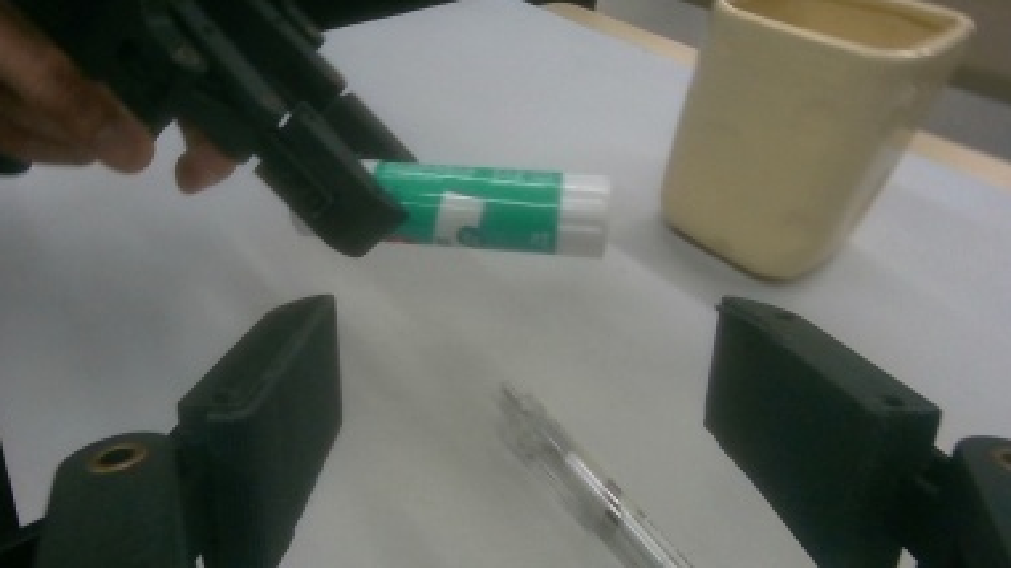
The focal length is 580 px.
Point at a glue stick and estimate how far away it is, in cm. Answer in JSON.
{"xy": [494, 213], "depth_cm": 16.6}
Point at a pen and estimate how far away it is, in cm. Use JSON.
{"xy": [601, 495], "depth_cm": 19.0}
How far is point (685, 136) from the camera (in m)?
0.271
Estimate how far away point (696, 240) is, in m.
0.296
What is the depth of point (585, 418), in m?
0.218
